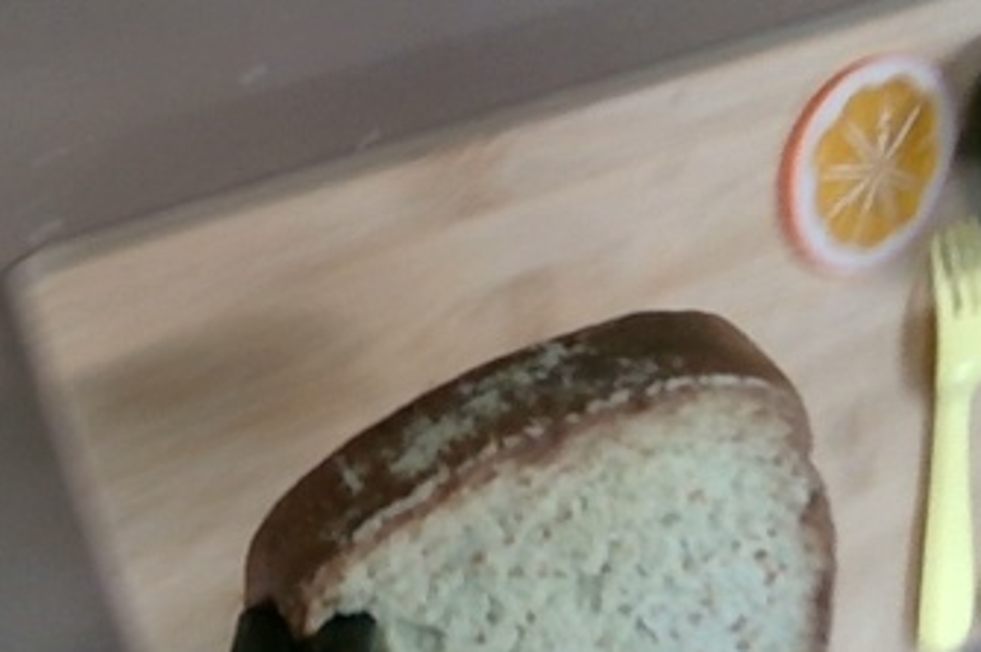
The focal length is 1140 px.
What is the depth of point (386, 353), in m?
0.263
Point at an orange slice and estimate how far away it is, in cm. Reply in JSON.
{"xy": [870, 145], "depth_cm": 29.7}
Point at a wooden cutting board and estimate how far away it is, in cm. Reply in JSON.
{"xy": [212, 342], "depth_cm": 24.5}
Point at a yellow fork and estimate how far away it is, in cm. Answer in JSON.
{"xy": [970, 306], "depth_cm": 32.7}
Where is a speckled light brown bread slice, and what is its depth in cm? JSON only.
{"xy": [585, 541], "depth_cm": 17.0}
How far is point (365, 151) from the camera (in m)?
0.258
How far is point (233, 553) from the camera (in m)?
0.265
